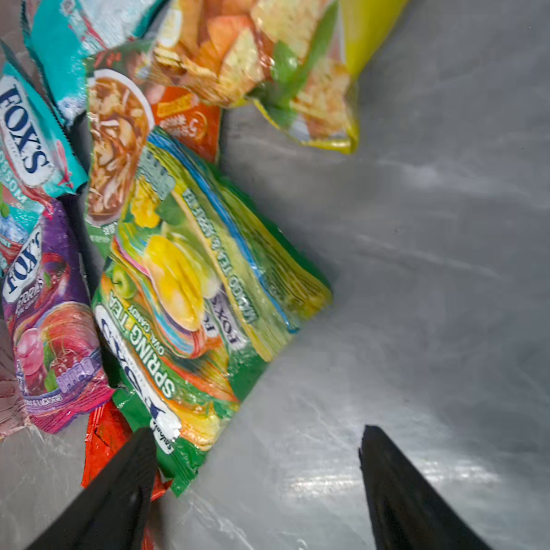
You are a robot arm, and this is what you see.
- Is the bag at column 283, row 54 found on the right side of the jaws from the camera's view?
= Yes
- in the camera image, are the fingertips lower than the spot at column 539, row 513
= No
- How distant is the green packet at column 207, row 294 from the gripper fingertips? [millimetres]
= 71
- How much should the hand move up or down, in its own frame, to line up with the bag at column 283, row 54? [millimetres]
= up 103
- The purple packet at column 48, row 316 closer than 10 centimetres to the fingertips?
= No
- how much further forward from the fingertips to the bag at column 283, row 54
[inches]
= 3.2
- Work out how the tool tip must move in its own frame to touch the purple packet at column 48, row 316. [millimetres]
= left 149; down 44; forward 125
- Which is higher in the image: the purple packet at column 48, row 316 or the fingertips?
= The purple packet at column 48, row 316
